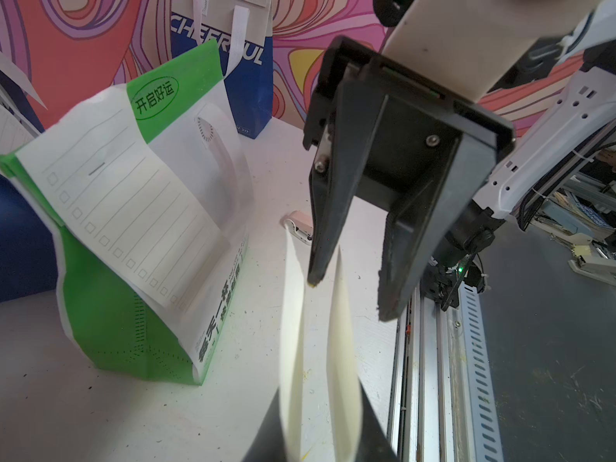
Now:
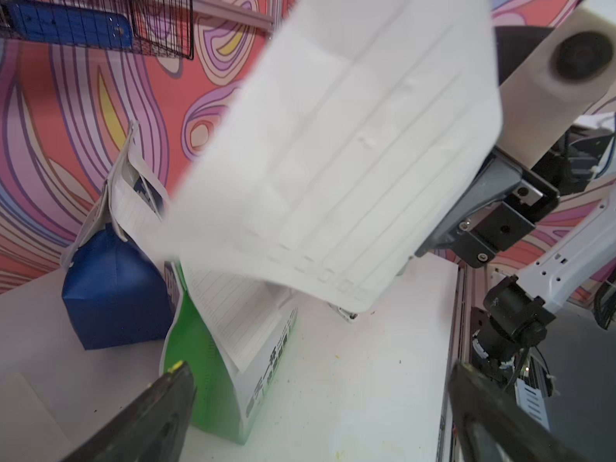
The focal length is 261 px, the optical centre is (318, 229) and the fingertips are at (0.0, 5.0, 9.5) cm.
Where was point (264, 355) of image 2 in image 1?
[214, 291]
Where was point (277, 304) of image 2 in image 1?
[224, 233]
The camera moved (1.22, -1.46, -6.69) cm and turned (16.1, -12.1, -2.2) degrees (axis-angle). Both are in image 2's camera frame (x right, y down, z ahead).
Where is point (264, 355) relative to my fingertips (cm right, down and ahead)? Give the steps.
Match in image 1: (214, 291)
Lens distortion: small, but non-square pixels can throw off triangulation
Depth by eye ≈ 30.8 cm
Right of the camera ≈ -6.3 cm
Down from the camera ≈ 14.0 cm
From the fingertips = (right, down, depth) - fingertips = (-6.3, 14.0, 30.8) - (0.0, 5.0, 9.5) = (-6.3, 9.0, 21.3) cm
Between the fingers? no
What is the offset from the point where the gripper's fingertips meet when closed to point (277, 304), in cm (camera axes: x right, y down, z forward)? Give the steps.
Match in image 1: (224, 233)
Lens distortion: small
Corrected for the turn = (224, 233) rotated by (-16.1, 12.1, 2.2) degrees = (279, 304)
Disparity in x = 279 - 277 = 2 px, too small to triangulate
Depth by eye ≈ 31.1 cm
Right of the camera ≈ -4.8 cm
Down from the camera ≈ 8.5 cm
From the fingertips = (right, down, depth) - fingertips = (-4.8, 8.5, 31.1) - (0.0, 5.0, 9.5) = (-4.8, 3.5, 21.6) cm
Between the fingers? no
